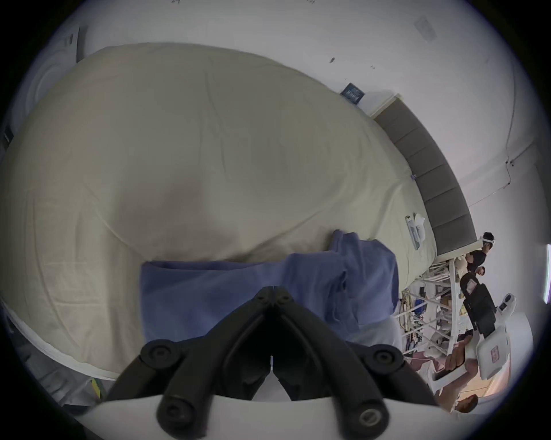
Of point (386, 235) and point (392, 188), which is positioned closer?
point (386, 235)

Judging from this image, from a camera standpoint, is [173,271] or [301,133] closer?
[173,271]

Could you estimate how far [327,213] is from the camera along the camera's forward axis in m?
0.282

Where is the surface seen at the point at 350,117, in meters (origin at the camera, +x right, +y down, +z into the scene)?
(0.356, -0.497, 0.623)

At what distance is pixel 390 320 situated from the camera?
254 millimetres

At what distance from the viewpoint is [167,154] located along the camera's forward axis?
0.182 m

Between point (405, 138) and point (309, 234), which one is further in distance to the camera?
point (405, 138)

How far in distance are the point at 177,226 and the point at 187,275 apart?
5.9cm

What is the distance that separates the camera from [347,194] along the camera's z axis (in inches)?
13.35

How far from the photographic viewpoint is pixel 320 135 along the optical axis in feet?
1.253

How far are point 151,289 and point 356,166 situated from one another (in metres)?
0.514

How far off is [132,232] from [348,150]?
53.6 cm

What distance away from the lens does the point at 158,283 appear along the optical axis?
0.400ft

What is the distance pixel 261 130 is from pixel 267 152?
5.9cm

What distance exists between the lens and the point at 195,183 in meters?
0.190

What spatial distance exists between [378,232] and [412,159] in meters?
0.841

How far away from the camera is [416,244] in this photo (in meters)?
0.505

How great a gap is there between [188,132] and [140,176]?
104 mm

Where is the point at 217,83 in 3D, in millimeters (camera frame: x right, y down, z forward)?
(-141, -334, 287)

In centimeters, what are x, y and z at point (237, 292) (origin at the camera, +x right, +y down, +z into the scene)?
(-3.7, 7.0, 14.5)

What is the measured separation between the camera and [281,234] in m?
0.224

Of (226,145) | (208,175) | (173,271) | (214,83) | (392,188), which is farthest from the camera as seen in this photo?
(392,188)

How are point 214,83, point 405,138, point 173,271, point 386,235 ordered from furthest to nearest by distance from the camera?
1. point 405,138
2. point 386,235
3. point 214,83
4. point 173,271
